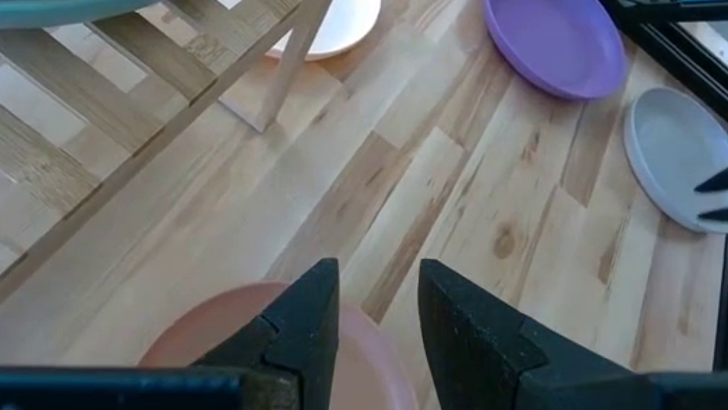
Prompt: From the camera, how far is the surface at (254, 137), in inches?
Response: 13.6 in

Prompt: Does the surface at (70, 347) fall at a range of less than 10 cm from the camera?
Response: no

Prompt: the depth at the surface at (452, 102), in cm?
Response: 44.4 cm

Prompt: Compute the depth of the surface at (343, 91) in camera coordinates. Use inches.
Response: 15.6 in

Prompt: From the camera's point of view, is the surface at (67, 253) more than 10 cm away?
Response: yes

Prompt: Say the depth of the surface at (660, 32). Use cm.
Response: 61.8 cm

